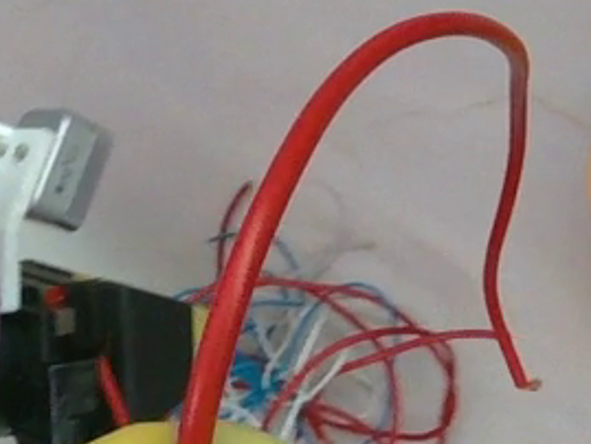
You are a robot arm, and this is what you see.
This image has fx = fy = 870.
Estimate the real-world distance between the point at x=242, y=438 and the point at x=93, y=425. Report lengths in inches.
8 inches.
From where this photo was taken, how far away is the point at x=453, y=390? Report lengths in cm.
41 centimeters.
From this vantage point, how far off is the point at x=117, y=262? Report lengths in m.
0.46 meters.
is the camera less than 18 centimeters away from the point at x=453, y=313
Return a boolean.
False
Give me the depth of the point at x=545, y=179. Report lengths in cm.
43 centimeters.
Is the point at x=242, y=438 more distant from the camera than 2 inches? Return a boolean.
True
